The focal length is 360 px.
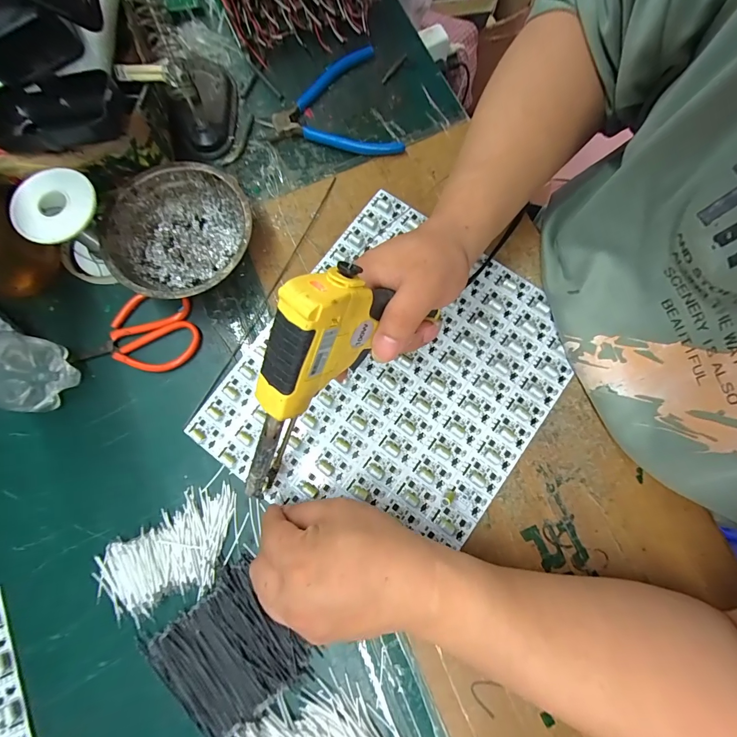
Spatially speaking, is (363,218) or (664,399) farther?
(363,218)

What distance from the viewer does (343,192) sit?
13.90 inches

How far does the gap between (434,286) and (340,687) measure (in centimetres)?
30.7

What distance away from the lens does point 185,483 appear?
0.30 m

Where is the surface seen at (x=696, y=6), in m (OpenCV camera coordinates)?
(0.178, -0.197, 0.194)

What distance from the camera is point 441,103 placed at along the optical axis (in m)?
0.37

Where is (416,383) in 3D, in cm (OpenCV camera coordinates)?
(4.2, 1.3, 31.3)

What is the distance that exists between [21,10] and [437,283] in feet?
1.22

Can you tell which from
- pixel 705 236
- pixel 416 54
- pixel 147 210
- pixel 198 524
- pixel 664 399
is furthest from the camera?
pixel 416 54

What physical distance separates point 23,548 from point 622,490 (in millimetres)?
498

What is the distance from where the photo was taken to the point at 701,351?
0.23 meters

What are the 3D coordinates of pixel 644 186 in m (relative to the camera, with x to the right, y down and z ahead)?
(0.177, -0.117, 0.229)

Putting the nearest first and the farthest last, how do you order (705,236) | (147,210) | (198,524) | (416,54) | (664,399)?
(705,236) → (664,399) → (198,524) → (147,210) → (416,54)

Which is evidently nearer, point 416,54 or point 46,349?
point 46,349

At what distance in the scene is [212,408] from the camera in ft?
1.03

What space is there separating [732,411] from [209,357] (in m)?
0.38

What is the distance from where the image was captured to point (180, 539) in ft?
0.95

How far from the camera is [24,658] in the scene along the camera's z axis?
0.911 ft

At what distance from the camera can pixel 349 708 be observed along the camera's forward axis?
0.27 metres

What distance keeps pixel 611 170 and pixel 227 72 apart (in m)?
0.40

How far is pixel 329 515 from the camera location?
23.8 centimetres

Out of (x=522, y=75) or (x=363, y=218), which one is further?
(x=363, y=218)

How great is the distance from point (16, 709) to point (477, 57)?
1.13m
